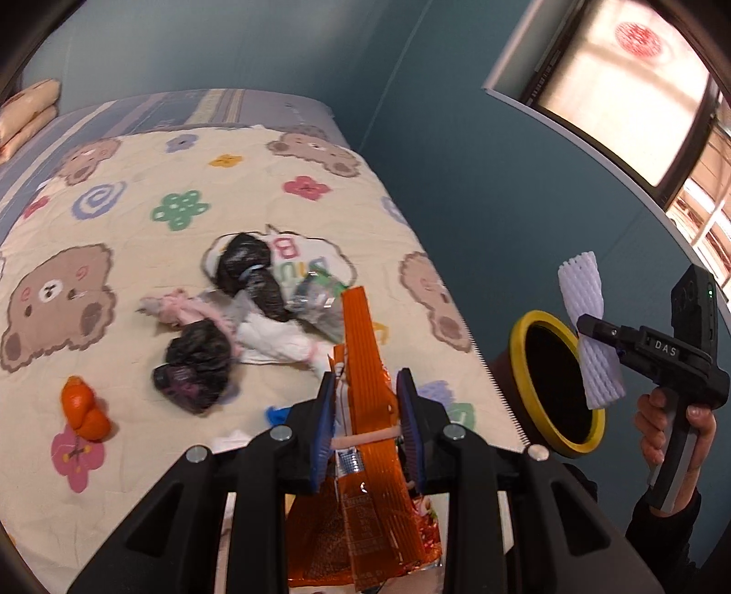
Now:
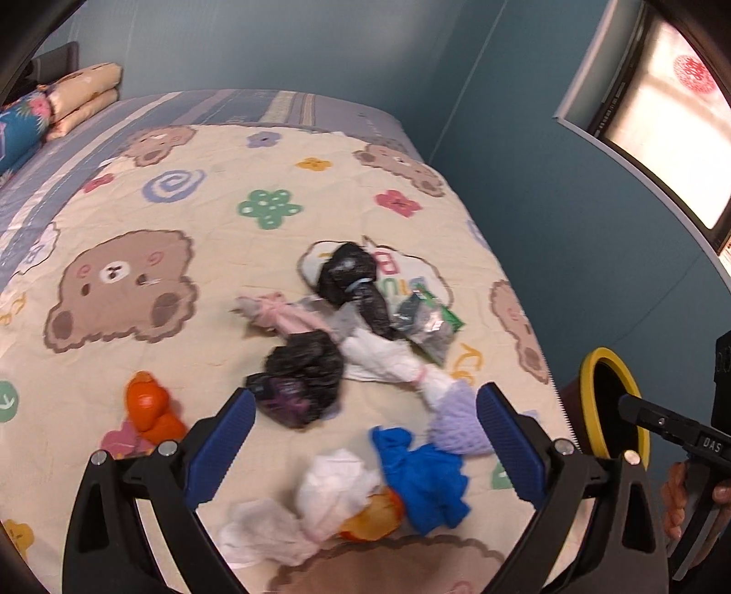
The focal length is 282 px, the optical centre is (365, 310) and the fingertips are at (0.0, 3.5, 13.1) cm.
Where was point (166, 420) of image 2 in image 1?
[92, 416]
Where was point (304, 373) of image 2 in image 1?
[193, 360]
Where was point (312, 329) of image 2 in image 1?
[203, 318]
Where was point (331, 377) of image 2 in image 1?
[216, 361]
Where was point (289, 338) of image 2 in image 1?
[184, 329]
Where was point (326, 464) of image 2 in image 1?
[222, 445]
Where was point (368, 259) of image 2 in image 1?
[260, 246]
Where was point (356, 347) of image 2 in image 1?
[249, 331]
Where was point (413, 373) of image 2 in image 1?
[303, 351]
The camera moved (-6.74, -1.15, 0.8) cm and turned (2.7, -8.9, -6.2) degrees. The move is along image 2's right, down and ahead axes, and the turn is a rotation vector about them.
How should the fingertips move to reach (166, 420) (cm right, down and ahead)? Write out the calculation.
In image 1: (92, 416)
Lens distortion: too large to triangulate
Estimated depth ≈ 16.7 cm
Right of the camera ≈ -15.6 cm
Down from the camera ≈ 8.6 cm
From the fingertips = (right, down, depth) - fingertips = (-15.6, 8.6, 16.7) - (0.0, 3.5, 13.1) = (-15.6, 5.1, 3.6) cm
Between the fingers? no
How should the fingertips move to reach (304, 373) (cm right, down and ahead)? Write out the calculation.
In image 1: (193, 360)
Lens distortion: too large to triangulate
Estimated depth ≈ 20.9 cm
Right of the camera ≈ -4.7 cm
Down from the camera ≈ 4.8 cm
From the fingertips = (right, down, depth) - fingertips = (-4.7, 4.8, 20.9) - (0.0, 3.5, 13.1) = (-4.7, 1.3, 7.8) cm
Between the fingers? no
